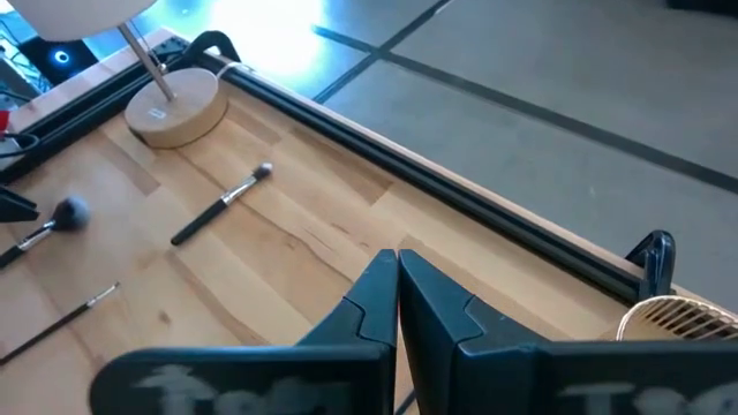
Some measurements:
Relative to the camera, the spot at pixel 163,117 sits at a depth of 51.7 cm.
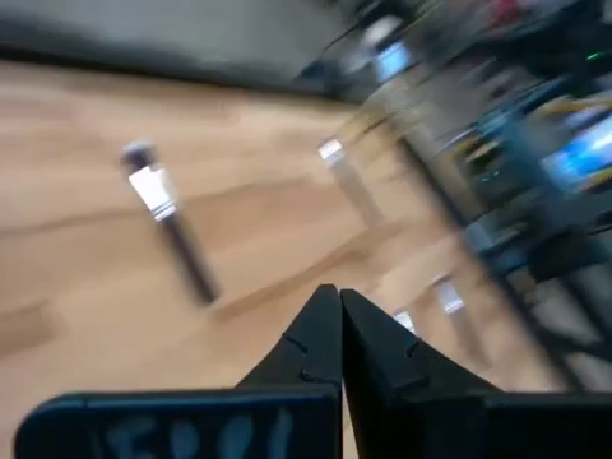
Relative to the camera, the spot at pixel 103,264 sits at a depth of 22.7 cm.
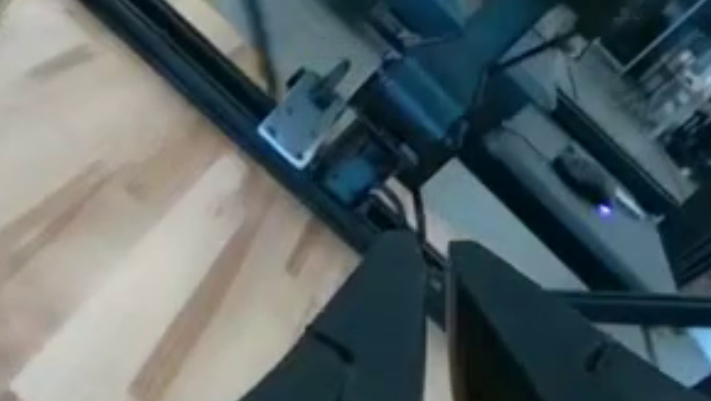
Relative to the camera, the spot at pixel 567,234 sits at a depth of 97.3 cm.
